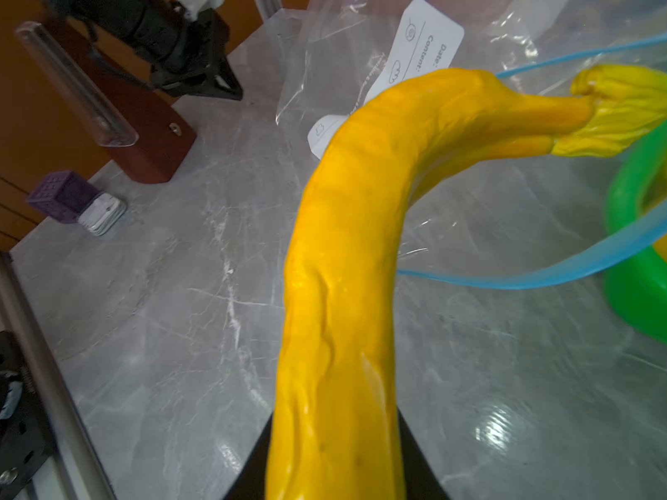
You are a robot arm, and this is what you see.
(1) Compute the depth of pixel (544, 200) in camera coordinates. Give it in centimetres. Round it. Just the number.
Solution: 27
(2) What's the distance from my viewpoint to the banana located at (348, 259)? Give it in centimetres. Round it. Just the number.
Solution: 7
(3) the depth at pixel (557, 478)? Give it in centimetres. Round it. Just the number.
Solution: 18
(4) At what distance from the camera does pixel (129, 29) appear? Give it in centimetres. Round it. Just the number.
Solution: 27
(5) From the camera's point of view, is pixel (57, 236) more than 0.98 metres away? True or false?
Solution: false
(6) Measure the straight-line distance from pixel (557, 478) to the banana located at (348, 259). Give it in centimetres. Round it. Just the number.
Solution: 23
